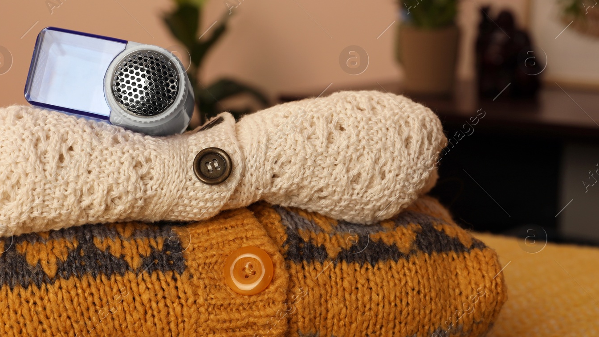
nearer to lens (the terracotta plant pot / the metal mesh shaver head at column 149, row 91) - The metal mesh shaver head.
farther of pixel column 524, row 164 and the potted plant at column 192, row 39 - The potted plant at column 192, row 39.
farthest of pixel column 255, row 160 and the green leaf at column 234, row 90 - The green leaf at column 234, row 90.
pixel column 260, row 124 z distance from camera - 23.3 in.
